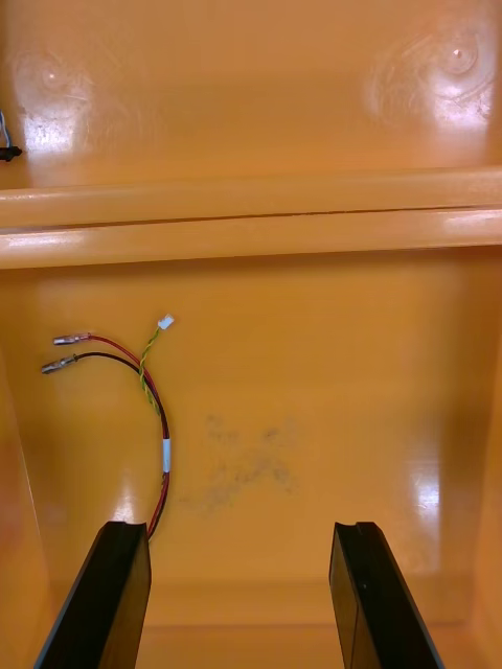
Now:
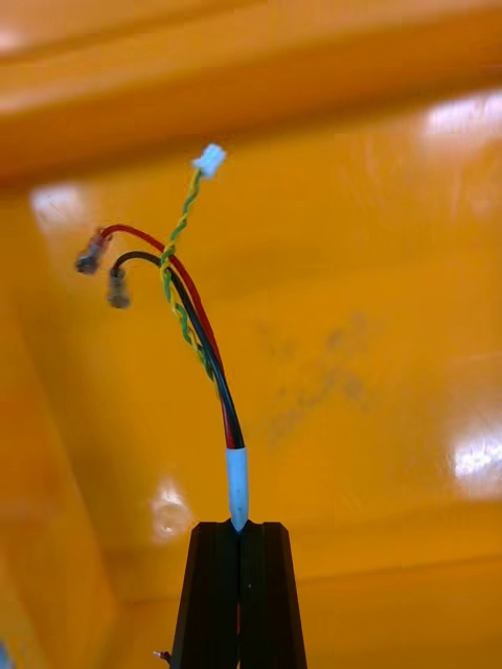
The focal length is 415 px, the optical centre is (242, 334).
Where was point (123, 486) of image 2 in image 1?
[81, 527]
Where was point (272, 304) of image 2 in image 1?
[222, 400]
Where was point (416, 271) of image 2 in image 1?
[340, 390]
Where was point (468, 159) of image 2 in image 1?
[388, 312]
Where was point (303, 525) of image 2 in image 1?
[228, 577]
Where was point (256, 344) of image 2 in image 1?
[205, 429]
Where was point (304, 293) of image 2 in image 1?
[249, 395]
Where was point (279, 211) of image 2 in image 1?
[236, 330]
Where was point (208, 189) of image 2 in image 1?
[181, 306]
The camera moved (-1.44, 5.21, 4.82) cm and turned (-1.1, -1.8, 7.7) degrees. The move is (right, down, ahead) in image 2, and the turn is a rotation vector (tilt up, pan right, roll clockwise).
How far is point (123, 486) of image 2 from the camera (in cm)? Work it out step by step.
Match in image 1: (81, 527)
Lens distortion: small
Corrected for the turn = (81, 527) rotated by (1.1, 1.8, -7.7) degrees = (123, 534)
Shift in y = 534 - 486 = 48 px
Pixels from centre = 534 - 334 = 200 px
Depth = (focal length * move down - pixels from centre * move ahead) / shift = (415 * 5.21 - 200 * 4.82) / 48 = (2162.15 - 964) / 48 = 1198.15 / 48 = 25.0 cm
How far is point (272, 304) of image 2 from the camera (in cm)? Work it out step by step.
Match in image 1: (222, 400)
Lens distortion: small
Corrected for the turn = (222, 400) rotated by (1.1, 1.8, -7.7) degrees = (244, 393)
Shift in y = 393 - 304 = 89 px
Pixels from centre = 393 - 334 = 59 px
Depth = (focal length * move down - pixels from centre * move ahead) / shift = (415 * 5.21 - 59 * 4.82) / 89 = (2162.15 - 284.38) / 89 = 1877.77 / 89 = 21.1 cm
